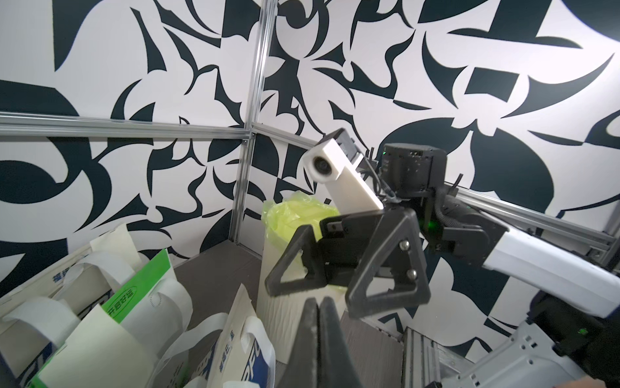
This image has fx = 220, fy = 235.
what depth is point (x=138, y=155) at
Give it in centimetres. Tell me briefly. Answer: The z-distance from the camera to point (x=138, y=155) is 54.1 cm.
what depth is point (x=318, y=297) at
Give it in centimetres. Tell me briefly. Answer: The z-distance from the camera to point (x=318, y=297) is 46.0 cm.
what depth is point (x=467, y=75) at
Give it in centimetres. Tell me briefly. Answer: The z-distance from the camera to point (x=467, y=75) is 53.5 cm.
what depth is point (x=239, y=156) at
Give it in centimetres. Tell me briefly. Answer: The z-distance from the camera to point (x=239, y=156) is 85.6 cm.
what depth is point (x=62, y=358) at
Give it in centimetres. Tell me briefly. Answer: The z-distance from the camera to point (x=62, y=358) is 22.2 cm.
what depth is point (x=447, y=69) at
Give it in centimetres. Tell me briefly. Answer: The z-distance from the camera to point (x=447, y=69) is 55.0 cm.
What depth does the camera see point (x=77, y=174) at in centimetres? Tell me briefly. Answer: Point (x=77, y=174) appears at a camera distance of 45.3 cm.
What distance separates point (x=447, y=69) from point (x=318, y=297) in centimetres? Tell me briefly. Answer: Straight-line distance, point (x=447, y=69) to point (x=318, y=297): 61.1 cm.
